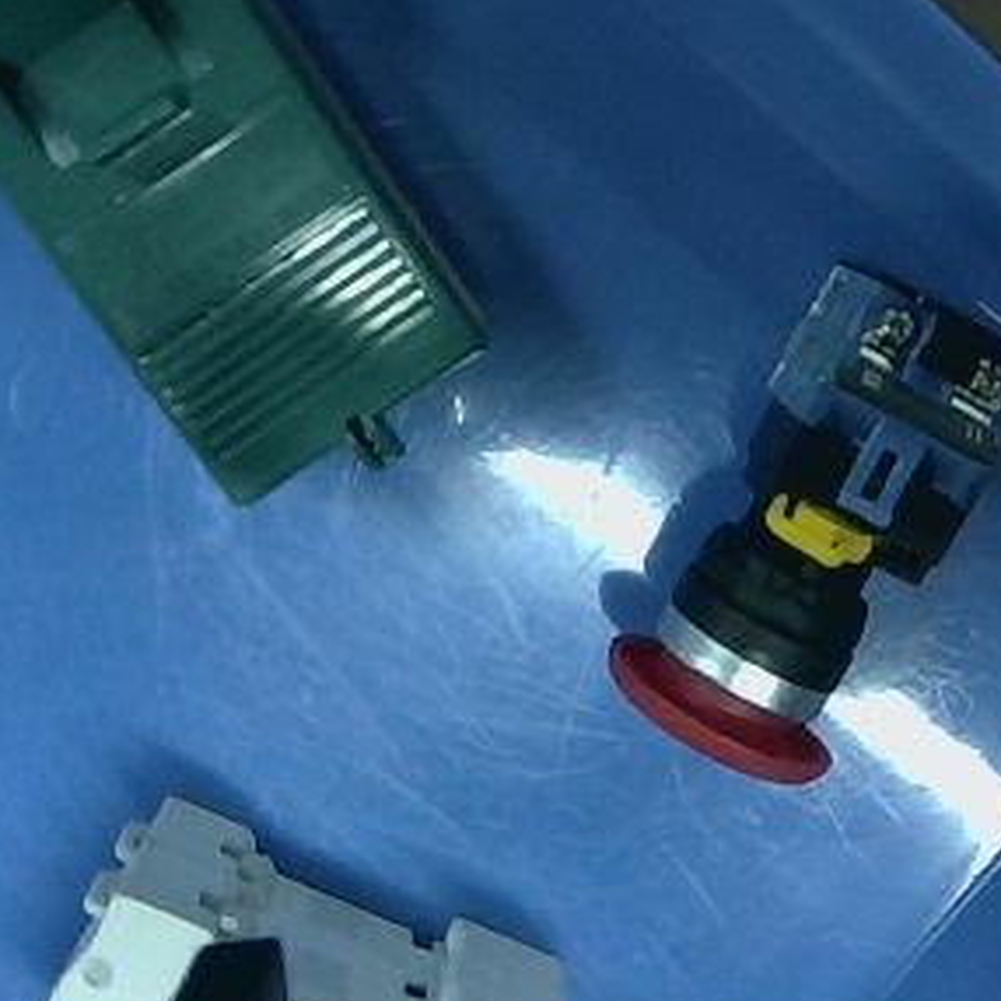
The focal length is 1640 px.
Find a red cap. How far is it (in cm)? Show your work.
Position in the image: (768, 747)
Edge pixels: (609, 657), (819, 776)
Apparent size = √((819 − 609)² + (776 − 657)²) = 241 px
Physical size ≈ 3.8 cm
Distance from the camera = focal length × physical size / apparent size = 1640 × 3.8 / 241 = 25.9 cm
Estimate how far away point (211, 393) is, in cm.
23.6
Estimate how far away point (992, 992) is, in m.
0.28
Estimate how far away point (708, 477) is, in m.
0.27
